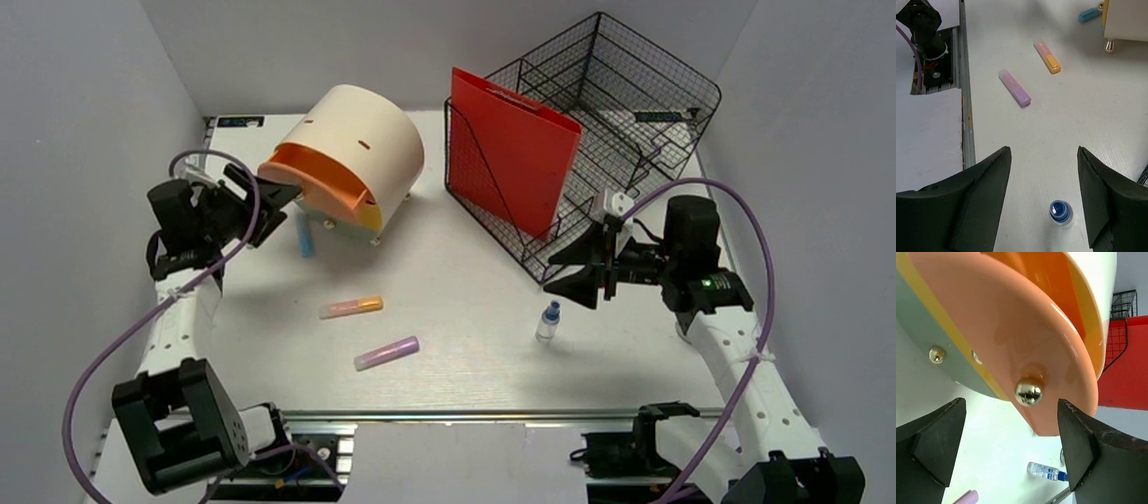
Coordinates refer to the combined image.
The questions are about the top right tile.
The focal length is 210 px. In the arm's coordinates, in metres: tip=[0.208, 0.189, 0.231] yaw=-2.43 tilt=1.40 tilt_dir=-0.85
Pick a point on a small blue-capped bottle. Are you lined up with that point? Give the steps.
Small blue-capped bottle: at (1060, 211)
Spot straight below the gripper: (1059, 204)
Gap right in the image: about 0.007 m
Gap up in the image: about -0.027 m
Image right, in the arm's axes = (cos(yaw), sin(yaw)) = (cos(-2.43), sin(-2.43)) = (-0.757, -0.653)
Image up, in the arm's axes = (-sin(yaw), cos(yaw)) = (0.653, -0.757)
Move = gap right * image right + gap up * image up = 0.007 * (-0.757, -0.653) + (-0.027) * (0.653, -0.757) = (-0.023, 0.016) m
New position = tip + move = (0.208, 0.189) + (-0.023, 0.016) = (0.185, 0.205) m
Distance to move = sqrt((-0.023)^2 + 0.016^2) = 0.028 m
Lined up (within 0.02 m)? 0.028 >= 0.02, so no
